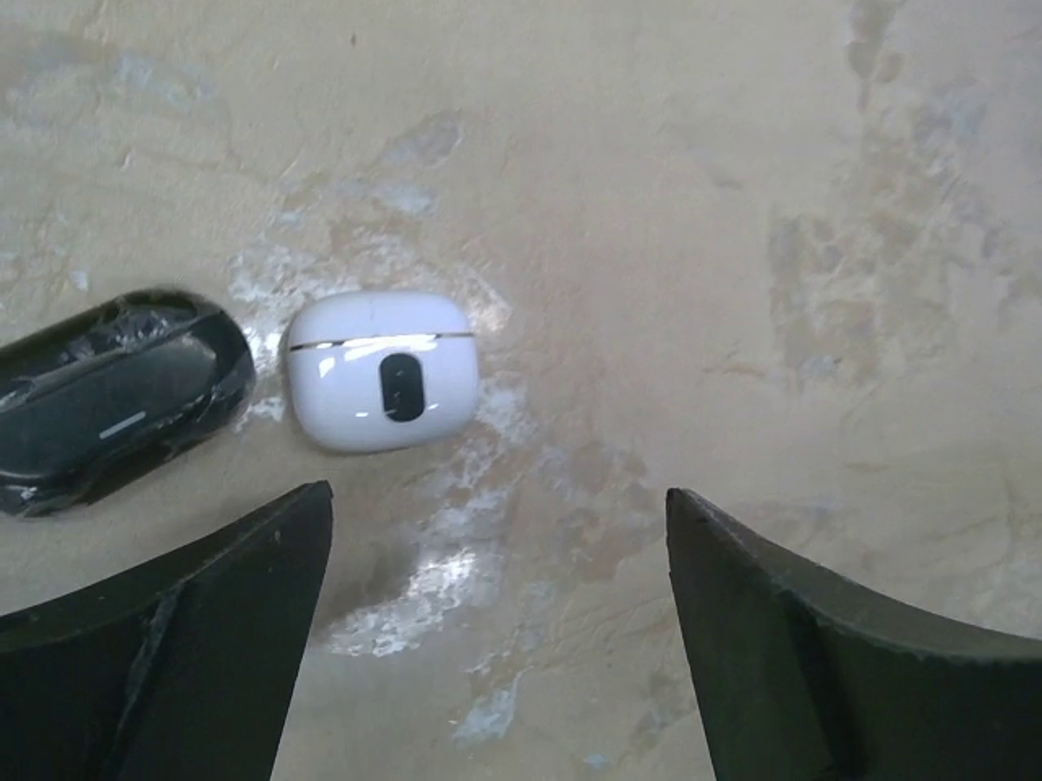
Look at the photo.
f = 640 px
1. need width of the white charging case at pixel x=383, y=371
I need it in millimeters.
52
2. How far does the black oval case at pixel x=106, y=399 sit from the white charging case at pixel x=383, y=371? I need it in millimeters.
63
3. From this vantage point, how far off is the black oval case at pixel x=106, y=399? I need it in millimeters.
140
